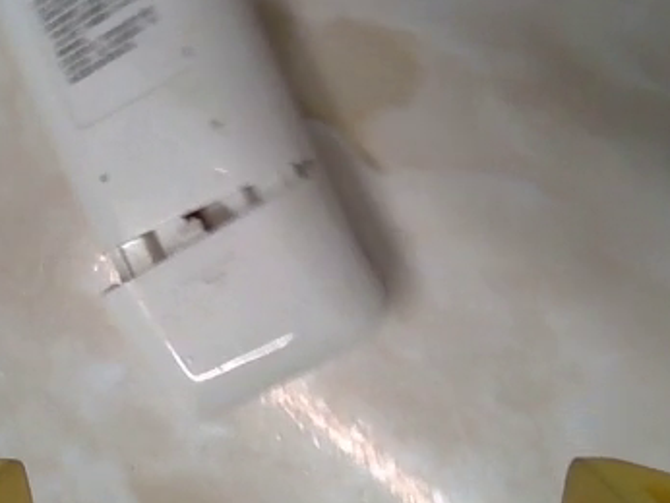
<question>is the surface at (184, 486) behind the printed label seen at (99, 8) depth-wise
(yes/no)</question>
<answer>yes</answer>
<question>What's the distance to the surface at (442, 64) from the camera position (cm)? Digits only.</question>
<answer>15.6</answer>
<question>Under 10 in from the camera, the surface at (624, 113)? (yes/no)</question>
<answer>yes</answer>
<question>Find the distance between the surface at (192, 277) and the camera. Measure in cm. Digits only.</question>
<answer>16.2</answer>
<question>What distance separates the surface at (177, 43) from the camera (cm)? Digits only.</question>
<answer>15.1</answer>
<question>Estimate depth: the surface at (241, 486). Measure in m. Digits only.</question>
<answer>0.187</answer>
